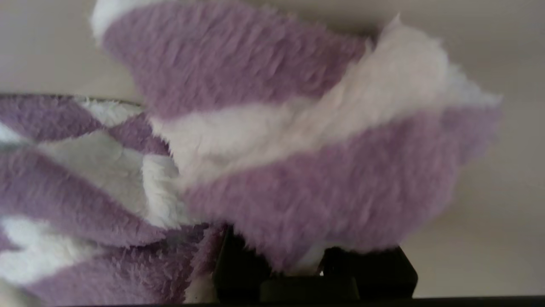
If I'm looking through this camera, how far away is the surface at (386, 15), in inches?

approx. 3.8 in

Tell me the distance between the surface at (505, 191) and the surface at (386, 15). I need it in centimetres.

approx. 9.4 cm

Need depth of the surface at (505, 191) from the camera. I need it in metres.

approx. 0.120 m

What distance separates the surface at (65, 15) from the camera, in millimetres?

approx. 104 mm

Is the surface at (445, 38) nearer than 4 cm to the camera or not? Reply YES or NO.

NO

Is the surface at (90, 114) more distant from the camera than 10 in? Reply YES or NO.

NO

